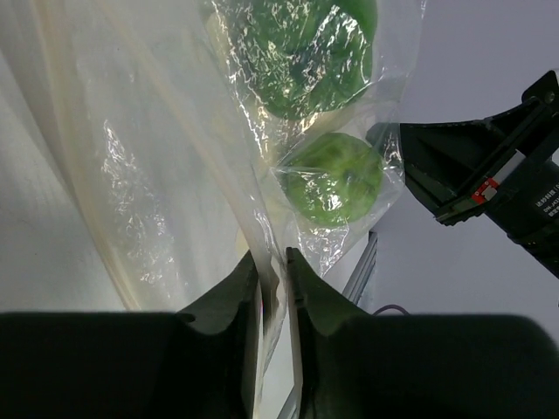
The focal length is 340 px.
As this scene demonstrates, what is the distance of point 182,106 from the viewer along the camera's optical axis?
0.16m

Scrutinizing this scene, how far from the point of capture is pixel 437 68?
547mm

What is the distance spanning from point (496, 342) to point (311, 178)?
0.19 metres

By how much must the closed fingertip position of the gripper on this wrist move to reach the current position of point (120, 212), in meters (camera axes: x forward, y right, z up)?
(-0.007, -0.065, 0.019)

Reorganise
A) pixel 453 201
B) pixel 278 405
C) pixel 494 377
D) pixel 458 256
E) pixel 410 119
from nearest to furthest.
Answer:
1. pixel 494 377
2. pixel 453 201
3. pixel 278 405
4. pixel 410 119
5. pixel 458 256

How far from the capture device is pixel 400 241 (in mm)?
712

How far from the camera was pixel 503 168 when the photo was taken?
0.22 m

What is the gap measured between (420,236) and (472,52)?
0.34 metres

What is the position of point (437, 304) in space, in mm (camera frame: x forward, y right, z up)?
(723, 334, -196)

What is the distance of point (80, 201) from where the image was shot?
0.13 meters

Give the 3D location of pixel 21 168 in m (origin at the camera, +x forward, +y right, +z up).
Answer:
(0.107, -0.082, 0.014)

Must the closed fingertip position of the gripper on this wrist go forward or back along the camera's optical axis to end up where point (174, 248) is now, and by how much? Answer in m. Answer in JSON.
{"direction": "forward", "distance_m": 0.025}

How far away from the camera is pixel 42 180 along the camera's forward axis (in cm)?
11.3

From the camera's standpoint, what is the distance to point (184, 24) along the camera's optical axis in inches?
6.16

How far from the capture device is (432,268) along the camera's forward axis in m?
0.70

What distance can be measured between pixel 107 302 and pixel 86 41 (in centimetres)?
10.1

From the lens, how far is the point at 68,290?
0.13 meters

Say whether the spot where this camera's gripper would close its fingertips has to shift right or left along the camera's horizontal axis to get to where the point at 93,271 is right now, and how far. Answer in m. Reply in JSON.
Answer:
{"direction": "left", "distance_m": 0.073}

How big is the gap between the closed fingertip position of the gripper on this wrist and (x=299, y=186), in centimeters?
8.0

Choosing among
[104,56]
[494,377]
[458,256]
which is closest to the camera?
[494,377]

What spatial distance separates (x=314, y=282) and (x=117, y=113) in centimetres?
10.1

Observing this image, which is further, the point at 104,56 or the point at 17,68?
the point at 104,56

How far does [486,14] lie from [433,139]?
0.39 metres

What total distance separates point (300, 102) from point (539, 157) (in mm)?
163

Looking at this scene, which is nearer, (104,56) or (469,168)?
(104,56)

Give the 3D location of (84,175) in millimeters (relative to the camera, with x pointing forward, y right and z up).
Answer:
(126, -73, 14)

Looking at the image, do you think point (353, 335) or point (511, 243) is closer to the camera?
point (353, 335)
